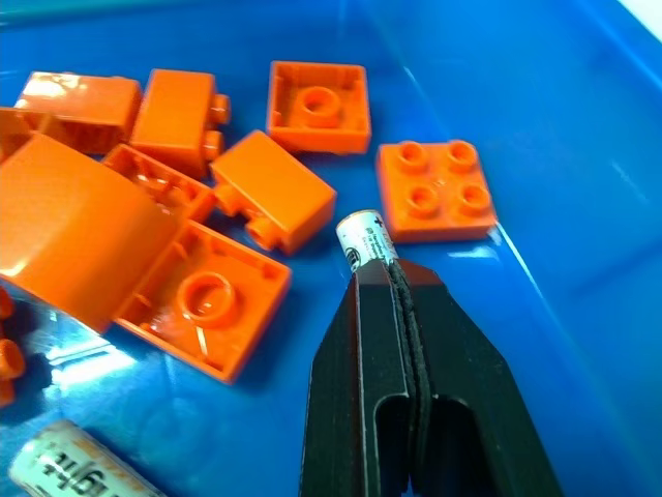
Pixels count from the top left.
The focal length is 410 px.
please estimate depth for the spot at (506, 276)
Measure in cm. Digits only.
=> 12.5
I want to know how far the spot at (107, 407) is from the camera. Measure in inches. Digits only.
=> 3.9
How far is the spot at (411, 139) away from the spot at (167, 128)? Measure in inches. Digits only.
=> 3.2
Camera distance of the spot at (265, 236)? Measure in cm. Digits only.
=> 11.2
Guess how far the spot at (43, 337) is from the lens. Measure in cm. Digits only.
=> 10.4
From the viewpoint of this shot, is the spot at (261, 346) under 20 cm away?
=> Yep.
